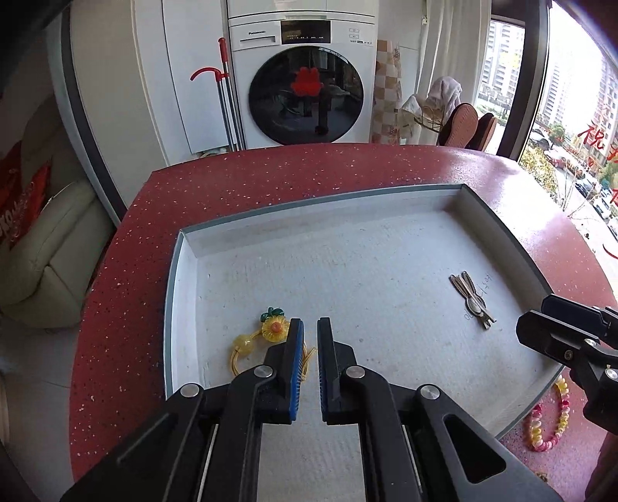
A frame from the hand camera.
distance camera to pixel <200, 177>: 11.7 in
pixel <214, 362> depth estimate: 5.6 in
pixel <432, 178> z-depth: 11.3 in
camera-to-pixel <428, 125> distance: 28.6 in
nearest pick (pixel <263, 299>, pixel <498, 189>): Pixel <263, 299>
pixel <160, 92> range from camera: 21.8 in
3D dist pixel <432, 178> to pixel <428, 125>: 26.3 in
